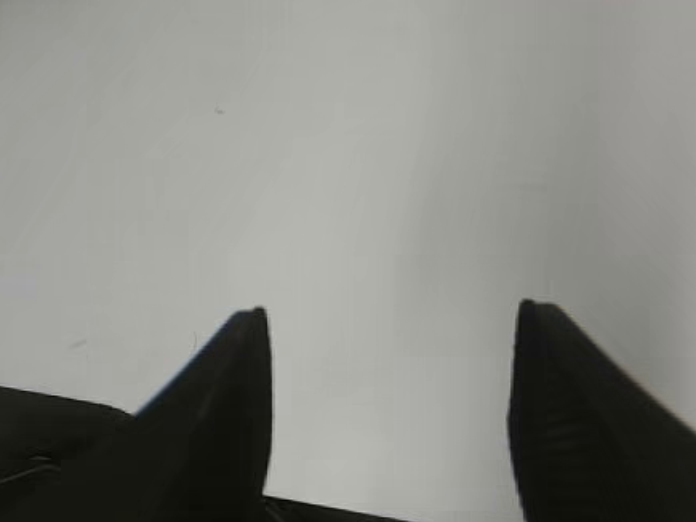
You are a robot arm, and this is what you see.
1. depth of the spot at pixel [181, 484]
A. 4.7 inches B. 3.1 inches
B. 3.1 inches
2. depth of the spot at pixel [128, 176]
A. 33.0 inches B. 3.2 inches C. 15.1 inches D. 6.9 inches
C. 15.1 inches
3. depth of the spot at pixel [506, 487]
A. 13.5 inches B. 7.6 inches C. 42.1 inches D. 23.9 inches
A. 13.5 inches
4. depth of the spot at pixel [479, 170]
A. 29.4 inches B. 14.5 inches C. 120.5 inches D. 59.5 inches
B. 14.5 inches
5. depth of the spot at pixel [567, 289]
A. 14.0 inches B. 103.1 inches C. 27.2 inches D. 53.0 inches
A. 14.0 inches
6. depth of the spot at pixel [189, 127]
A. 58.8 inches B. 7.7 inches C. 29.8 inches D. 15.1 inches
D. 15.1 inches
